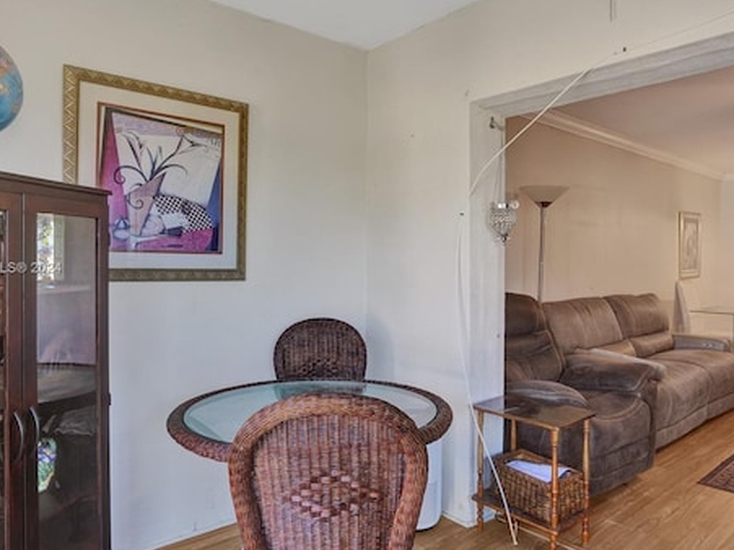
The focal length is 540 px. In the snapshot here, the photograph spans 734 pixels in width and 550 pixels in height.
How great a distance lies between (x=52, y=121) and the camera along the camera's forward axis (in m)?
2.14

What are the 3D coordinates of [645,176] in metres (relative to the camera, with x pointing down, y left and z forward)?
(-1.01, -2.86, 5.48)

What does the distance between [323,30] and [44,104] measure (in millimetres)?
1430

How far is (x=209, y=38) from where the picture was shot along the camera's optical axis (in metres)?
2.56

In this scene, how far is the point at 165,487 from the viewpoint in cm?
247

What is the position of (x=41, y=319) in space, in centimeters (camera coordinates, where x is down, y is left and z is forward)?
(14, 103, 173)

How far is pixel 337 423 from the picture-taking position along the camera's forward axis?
1.20 meters

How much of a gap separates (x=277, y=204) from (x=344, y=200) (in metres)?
0.44

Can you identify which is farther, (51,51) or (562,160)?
(562,160)

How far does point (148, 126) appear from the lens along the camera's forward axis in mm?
2368

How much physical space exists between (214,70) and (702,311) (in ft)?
19.4

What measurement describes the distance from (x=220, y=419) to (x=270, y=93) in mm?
1680

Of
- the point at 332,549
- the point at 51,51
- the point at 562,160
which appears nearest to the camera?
the point at 332,549

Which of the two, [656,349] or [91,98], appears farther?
[656,349]

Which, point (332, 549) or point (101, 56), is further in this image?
point (101, 56)

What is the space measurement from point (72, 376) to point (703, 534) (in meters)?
2.86

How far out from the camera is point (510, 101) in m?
2.50

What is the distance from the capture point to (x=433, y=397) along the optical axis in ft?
6.98

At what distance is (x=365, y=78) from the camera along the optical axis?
3183 mm

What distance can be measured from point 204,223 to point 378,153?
1.11 metres

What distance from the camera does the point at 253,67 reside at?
2.71m

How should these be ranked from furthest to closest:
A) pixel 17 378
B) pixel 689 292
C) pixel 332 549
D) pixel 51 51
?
pixel 689 292 > pixel 51 51 > pixel 17 378 > pixel 332 549

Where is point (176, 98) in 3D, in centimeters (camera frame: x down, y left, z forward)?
(-80, 86, 245)
